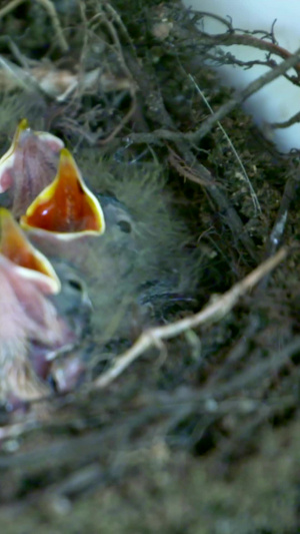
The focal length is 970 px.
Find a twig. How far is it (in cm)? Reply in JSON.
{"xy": [189, 322], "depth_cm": 17.6}
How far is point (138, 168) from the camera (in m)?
0.23
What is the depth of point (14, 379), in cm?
18.8
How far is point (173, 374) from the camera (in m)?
0.18
